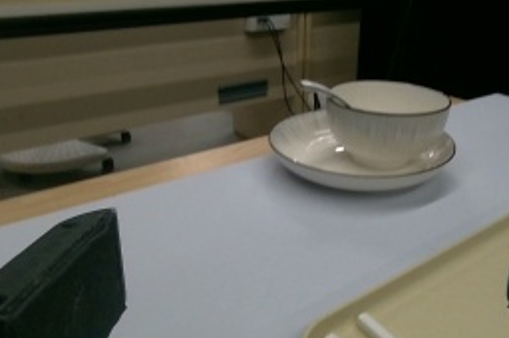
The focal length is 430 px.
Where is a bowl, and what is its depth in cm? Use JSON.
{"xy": [386, 128], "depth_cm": 36.4}
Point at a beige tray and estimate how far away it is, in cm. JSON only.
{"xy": [440, 305], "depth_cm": 25.8}
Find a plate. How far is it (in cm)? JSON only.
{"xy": [311, 154], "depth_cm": 45.0}
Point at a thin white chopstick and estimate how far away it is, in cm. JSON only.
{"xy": [380, 335], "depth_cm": 23.2}
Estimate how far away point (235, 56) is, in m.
1.507
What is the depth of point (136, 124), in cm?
142.3
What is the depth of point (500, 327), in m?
0.242
